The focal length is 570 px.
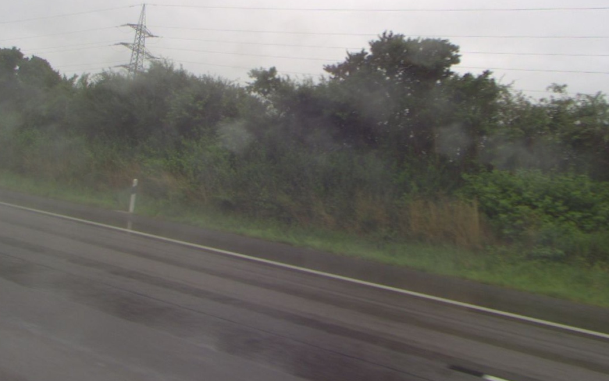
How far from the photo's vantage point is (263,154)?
71.6 feet

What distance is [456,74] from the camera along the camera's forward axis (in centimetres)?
1900

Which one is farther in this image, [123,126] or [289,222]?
[123,126]

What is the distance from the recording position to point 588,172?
17033mm

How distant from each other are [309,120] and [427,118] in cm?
512

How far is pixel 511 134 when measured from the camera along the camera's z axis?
61.8 ft

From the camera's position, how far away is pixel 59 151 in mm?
26010

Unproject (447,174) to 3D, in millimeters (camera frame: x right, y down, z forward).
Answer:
(4785, -524, 19537)

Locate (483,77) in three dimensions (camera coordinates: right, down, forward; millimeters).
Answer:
(5905, -3621, 19287)

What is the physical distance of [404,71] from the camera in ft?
64.2

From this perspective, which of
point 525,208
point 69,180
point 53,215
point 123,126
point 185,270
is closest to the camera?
point 185,270

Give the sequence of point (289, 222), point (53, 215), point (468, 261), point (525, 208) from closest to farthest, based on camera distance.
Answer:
point (53, 215), point (468, 261), point (525, 208), point (289, 222)

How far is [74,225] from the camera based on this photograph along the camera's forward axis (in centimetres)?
1212

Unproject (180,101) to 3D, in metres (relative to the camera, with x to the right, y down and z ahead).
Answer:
(-5.34, -3.66, 24.39)

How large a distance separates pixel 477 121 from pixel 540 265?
6.38 metres

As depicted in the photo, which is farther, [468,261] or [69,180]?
[69,180]

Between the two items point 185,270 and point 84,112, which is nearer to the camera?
point 185,270

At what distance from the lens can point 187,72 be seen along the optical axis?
26.2 meters

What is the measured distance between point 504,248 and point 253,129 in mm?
12009

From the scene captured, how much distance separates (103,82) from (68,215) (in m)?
15.3

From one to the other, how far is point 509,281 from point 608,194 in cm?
598

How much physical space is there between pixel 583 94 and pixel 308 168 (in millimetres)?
9676

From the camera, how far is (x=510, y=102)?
65.3 ft
